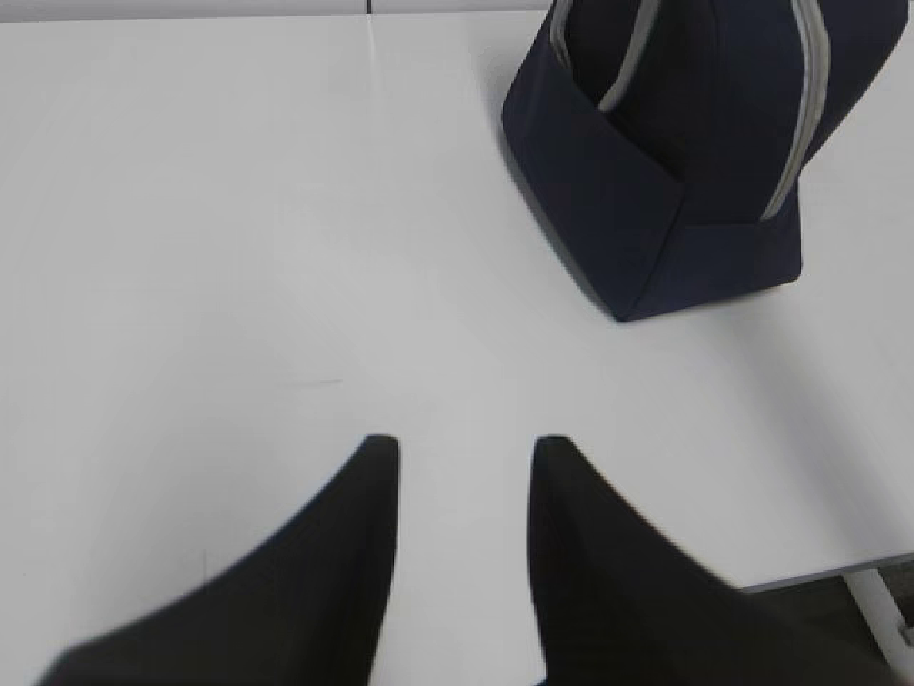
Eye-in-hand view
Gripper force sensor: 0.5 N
<question>Relative to where the hand is now, is the lunch bag at (686, 143) left or right? Answer in JSON.</question>
<answer>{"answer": "right"}</answer>
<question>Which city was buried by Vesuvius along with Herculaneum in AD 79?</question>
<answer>Pompeii was buried along with Herculaneum when Vesuvius erupted in AD 79.</answer>
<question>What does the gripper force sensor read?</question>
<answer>The gripper force sensor reads 0.5 N.</answer>
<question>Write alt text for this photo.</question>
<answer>A dark navy fabric item with grey trim sits on a white table, beyond two dark gripper fingers.</answer>
<question>up or down in the picture so the gripper points at the lunch bag at (686, 143)
Answer in JSON.</question>
<answer>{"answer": "up"}</answer>
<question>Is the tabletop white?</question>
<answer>Yes, it's white.</answer>
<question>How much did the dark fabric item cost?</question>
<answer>Can't tell from the photo.</answer>
